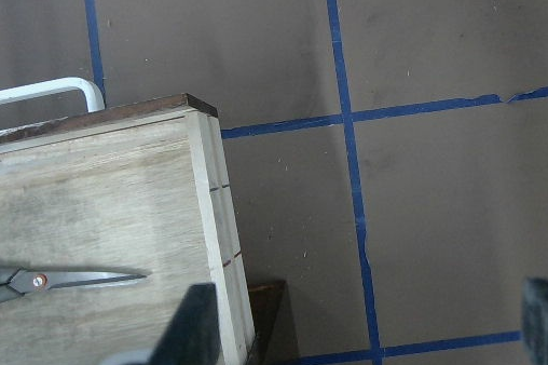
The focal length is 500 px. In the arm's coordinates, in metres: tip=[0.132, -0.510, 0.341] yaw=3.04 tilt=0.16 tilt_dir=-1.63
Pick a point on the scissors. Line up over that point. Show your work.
Scissors: pixel (4, 283)
Spot straight below the gripper: (348, 190)
Offset right in the picture ~ -0.265 m
Offset up in the picture ~ -0.054 m
Picture right, in the arm's axes = (cos(yaw), sin(yaw)) = (cos(3.04), sin(3.04)) = (-0.995, 0.101)
Picture up, in the arm's axes = (-sin(yaw), cos(yaw)) = (-0.101, -0.995)
Move = offset right * picture right + offset up * picture up = -0.265 * (-0.995, 0.101) + (-0.054) * (-0.101, -0.995) = (0.269, 0.027) m
Goal = tip + move = (0.132, -0.510) + (0.269, 0.027) = (0.401, -0.483) m
Length of the move = sqrt(0.269**2 + 0.027**2) = 0.270 m
Already lined up (within 0.02 m)? 0.270 >= 0.02, so no
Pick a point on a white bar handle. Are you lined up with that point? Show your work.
White bar handle: pixel (59, 85)
Spot straight below the gripper: (348, 190)
Offset right in the picture ~ -0.279 m
Offset up in the picture ~ 0.109 m
Picture right, in the arm's axes = (cos(yaw), sin(yaw)) = (cos(3.04), sin(3.04)) = (-0.995, 0.101)
Picture up, in the arm's axes = (-sin(yaw), cos(yaw)) = (-0.101, -0.995)
Move = offset right * picture right + offset up * picture up = -0.279 * (-0.995, 0.101) + 0.109 * (-0.101, -0.995) = (0.267, -0.137) m
Goal = tip + move = (0.132, -0.510) + (0.267, -0.137) = (0.399, -0.647) m
Length of the move = sqrt(0.267**2 + (-0.137)**2) = 0.300 m
Lined up (within 0.02 m)? 0.300 >= 0.02, so no
